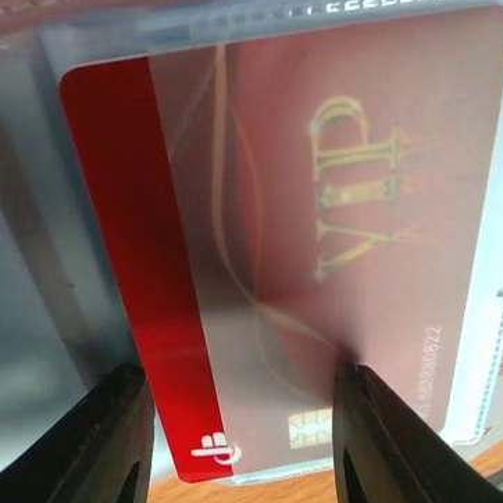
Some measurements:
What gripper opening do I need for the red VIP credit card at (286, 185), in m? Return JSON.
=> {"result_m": 0.059}
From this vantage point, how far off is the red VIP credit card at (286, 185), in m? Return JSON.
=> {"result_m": 0.077}
